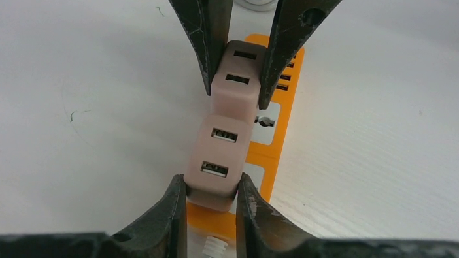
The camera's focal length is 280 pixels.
- distance gripper fingertips→the orange socket strip?
- Approximately 2.9 centimetres.
